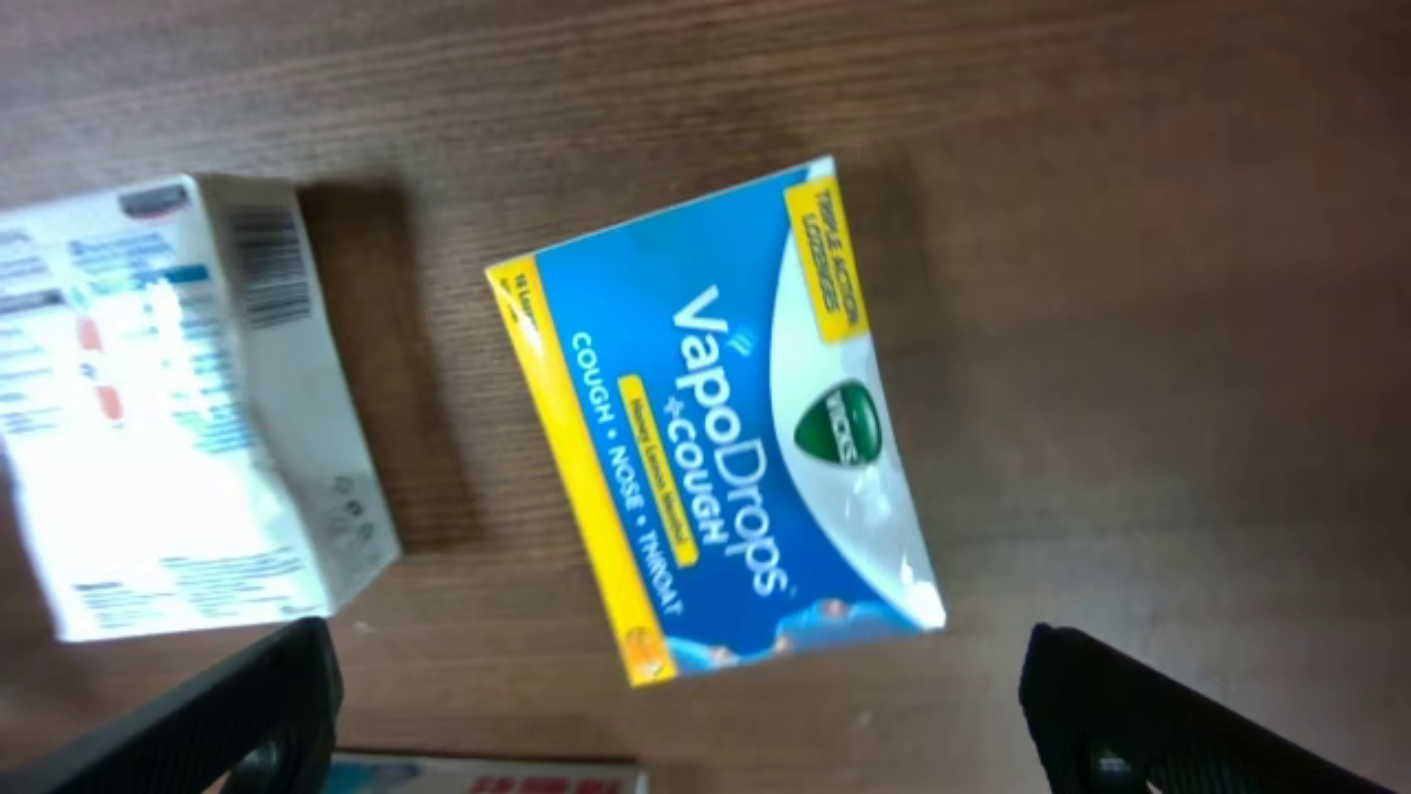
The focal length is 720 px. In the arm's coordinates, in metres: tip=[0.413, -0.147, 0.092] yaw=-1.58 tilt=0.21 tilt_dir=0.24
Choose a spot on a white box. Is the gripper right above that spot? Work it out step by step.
White box: at (203, 506)
Spot straight below the gripper: (717, 476)
Gap right in the image ≈ -0.120 m
Gap up in the image ≈ -0.007 m
Image right, in the arm's axes = (cos(yaw), sin(yaw)) = (cos(-1.58), sin(-1.58)) = (-0.009, -1.000)
Image up, in the arm's axes = (-sin(yaw), cos(yaw)) = (1.000, -0.009)
Move = gap right × image right + gap up × image up = -0.120 × (-0.009, -1.000) + (-0.007) × (1.000, -0.009) = (-0.006, 0.120) m
New position = tip + move = (0.413, -0.147) + (-0.006, 0.120) = (0.407, -0.027) m
Distance to move = √((-0.006)² + 0.120²) = 0.120 m
Lined up (within 0.02 m)? 0.120 ≥ 0.02, so no
